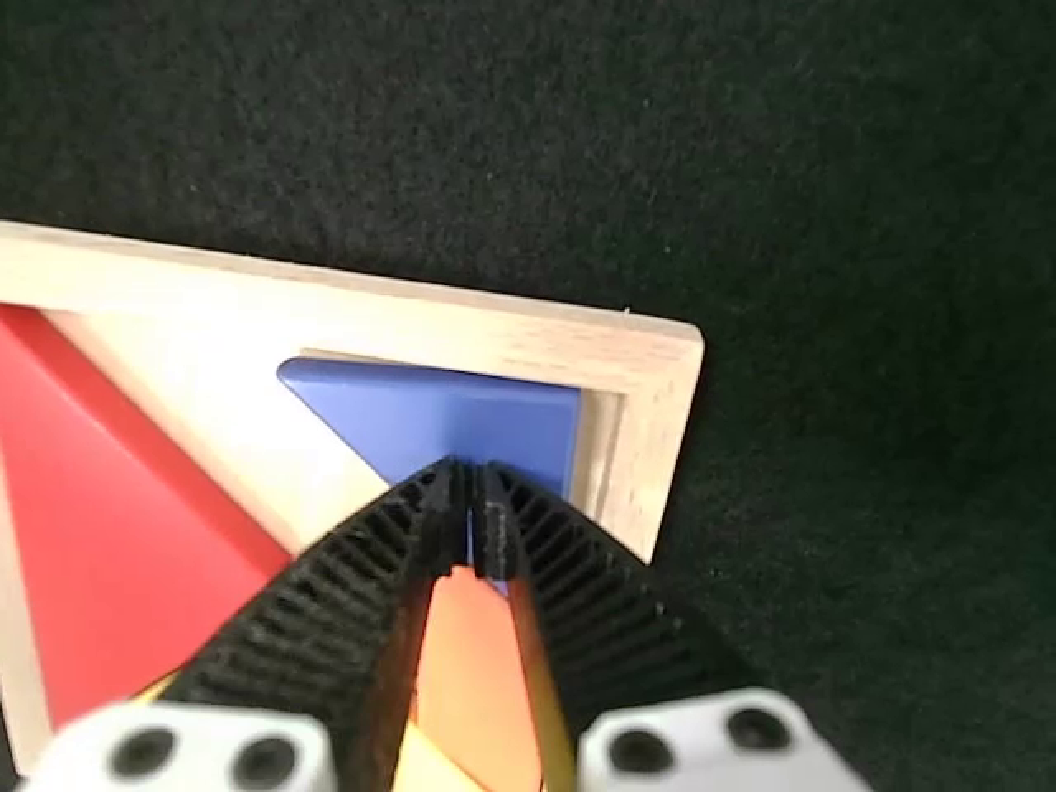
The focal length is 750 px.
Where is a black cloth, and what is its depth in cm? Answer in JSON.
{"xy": [812, 180], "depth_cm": 10.6}
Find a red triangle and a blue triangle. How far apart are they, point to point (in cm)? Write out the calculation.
Red triangle: at (137, 551), depth: about 13.1 cm
Blue triangle: at (405, 416), depth: about 12.3 cm
Gap in the image plane: about 5.3 cm
Depth gap = 13.1 - 12.3 = 0.8 cm
Total distance = sqrt(gap in the image plane^2 + depth gap^2) = sqrt(5.3^2 + 0.8^2) = 5.4 cm
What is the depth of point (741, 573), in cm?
13.6
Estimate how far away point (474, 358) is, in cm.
11.7
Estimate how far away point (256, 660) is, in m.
0.086
